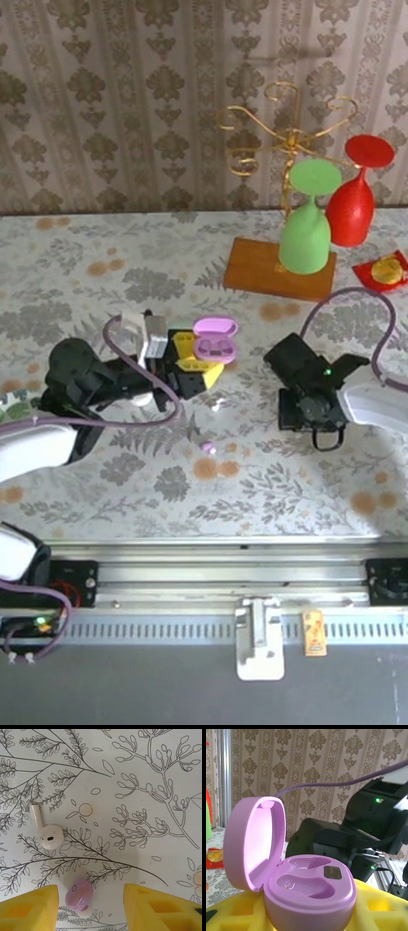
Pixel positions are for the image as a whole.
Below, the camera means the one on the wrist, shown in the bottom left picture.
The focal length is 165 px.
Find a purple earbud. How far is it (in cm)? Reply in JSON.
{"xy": [81, 895], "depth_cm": 11.0}
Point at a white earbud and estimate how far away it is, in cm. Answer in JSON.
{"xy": [48, 832], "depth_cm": 10.2}
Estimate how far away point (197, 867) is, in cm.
11.2
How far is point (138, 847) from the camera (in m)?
0.112
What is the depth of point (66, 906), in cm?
12.1
